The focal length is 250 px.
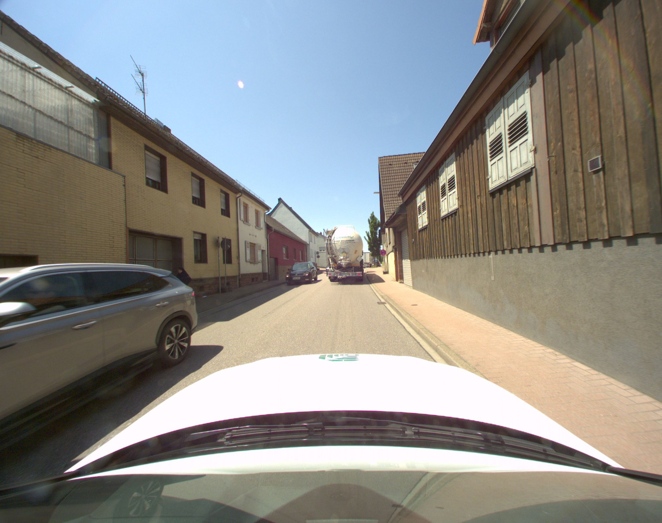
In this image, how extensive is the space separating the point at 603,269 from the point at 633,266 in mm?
290

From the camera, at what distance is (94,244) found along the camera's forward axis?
6.69 meters

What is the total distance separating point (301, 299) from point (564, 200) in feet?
28.0

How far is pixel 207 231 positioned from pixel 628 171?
13743mm

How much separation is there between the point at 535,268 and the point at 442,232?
11.8 feet

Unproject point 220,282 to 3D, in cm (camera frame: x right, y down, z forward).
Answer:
(-628, 123, 1350)

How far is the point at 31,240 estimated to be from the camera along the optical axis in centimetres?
533

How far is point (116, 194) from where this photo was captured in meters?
7.41

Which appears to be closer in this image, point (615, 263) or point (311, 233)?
point (615, 263)

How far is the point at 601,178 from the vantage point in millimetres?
2567

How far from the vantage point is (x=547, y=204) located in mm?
3281

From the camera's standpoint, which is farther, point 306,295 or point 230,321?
point 306,295

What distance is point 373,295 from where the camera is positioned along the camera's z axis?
10958 millimetres

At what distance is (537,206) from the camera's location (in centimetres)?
349

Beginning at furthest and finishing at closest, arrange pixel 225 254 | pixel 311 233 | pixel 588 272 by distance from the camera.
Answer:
pixel 311 233 → pixel 225 254 → pixel 588 272

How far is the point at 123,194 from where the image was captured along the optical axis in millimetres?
7632

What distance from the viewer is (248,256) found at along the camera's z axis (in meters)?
17.3

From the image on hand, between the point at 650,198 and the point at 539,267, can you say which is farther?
the point at 539,267

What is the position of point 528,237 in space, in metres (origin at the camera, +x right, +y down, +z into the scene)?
(2.88, -0.33, 3.69)

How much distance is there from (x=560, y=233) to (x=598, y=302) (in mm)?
877

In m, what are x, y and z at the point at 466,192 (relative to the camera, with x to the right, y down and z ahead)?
(2.95, -1.51, 5.59)

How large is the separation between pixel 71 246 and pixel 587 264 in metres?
9.97

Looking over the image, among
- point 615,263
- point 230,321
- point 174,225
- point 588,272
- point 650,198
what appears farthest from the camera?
point 174,225
